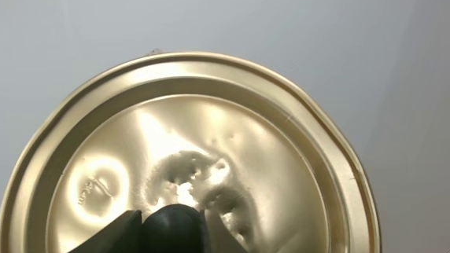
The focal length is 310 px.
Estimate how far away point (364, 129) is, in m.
0.478
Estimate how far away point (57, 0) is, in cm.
37.3
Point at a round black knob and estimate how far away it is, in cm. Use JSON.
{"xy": [171, 230], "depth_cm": 11.9}
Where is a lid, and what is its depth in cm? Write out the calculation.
Pixel: (199, 130)
Endpoints: (22, 154), (373, 206)
Size in the image = √((373 - 22)² + (206 - 154)²) = 355 px
Real size ≈ 15.7 cm
Distance from the camera = focal length · real size / size in the image = 310 · 15.7 / 355 = 13.7 cm
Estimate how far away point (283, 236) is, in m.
0.137
